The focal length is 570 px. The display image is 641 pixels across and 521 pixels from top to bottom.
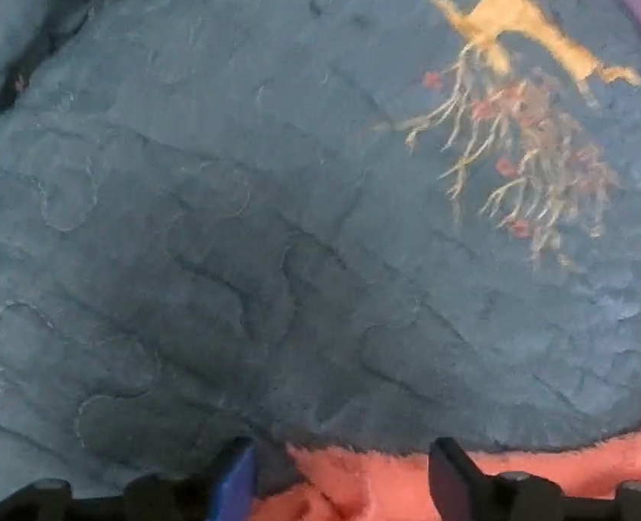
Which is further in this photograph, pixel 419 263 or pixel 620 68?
pixel 620 68

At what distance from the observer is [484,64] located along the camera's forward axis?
10.09 inches

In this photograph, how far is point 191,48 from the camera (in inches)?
7.71

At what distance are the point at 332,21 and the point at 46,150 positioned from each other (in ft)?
0.407

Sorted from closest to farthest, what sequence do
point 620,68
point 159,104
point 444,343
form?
point 159,104
point 444,343
point 620,68

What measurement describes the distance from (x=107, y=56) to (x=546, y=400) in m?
0.234

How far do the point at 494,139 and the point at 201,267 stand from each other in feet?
0.489

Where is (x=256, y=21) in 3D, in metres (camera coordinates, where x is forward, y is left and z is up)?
(0.208, 0.026, 0.095)

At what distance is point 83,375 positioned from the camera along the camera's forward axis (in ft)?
0.510

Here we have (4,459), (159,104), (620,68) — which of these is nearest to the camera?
(4,459)

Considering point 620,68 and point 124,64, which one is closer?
point 124,64

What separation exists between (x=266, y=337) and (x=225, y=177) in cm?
5.5

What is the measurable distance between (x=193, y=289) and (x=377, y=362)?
0.068m

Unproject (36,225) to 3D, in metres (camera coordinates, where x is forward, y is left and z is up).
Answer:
(0.164, 0.091, 0.013)

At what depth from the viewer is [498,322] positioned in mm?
227

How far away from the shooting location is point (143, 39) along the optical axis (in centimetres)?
19.5

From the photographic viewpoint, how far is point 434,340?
0.679 feet

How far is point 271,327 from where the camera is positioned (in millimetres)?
179

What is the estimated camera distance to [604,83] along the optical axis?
32.1 centimetres

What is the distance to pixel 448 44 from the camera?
24.7cm

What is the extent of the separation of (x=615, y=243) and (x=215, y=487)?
27.2 centimetres

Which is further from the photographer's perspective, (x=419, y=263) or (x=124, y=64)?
(x=419, y=263)

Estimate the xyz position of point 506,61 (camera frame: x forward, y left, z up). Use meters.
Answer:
(0.267, -0.094, 0.104)
